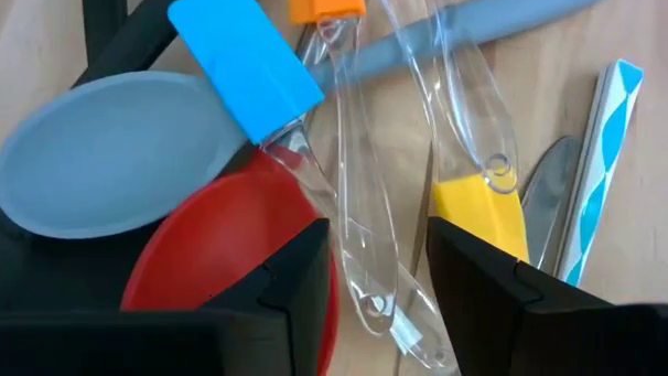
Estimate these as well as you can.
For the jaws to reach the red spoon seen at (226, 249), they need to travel 2 inches to the left, 0 inches down and 0 inches forward.
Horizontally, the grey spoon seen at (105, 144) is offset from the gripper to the left.
